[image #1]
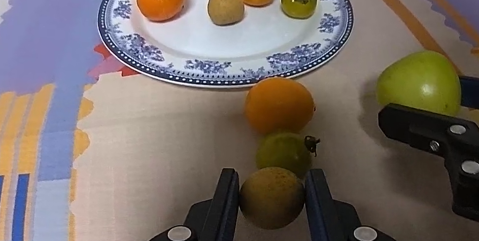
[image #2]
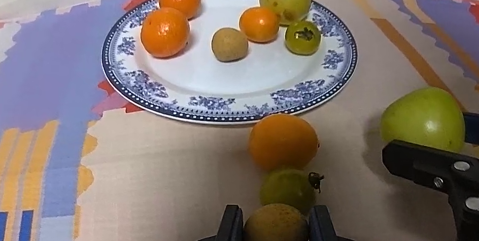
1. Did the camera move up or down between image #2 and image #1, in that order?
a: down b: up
a: down
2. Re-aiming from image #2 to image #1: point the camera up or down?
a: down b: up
a: down
